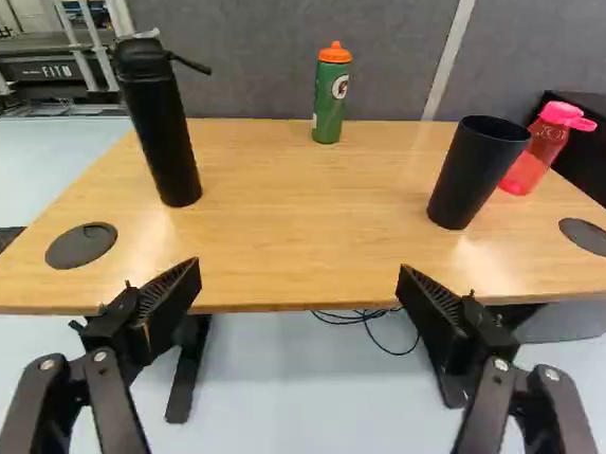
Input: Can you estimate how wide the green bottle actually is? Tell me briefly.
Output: Looks like 2.9 inches.
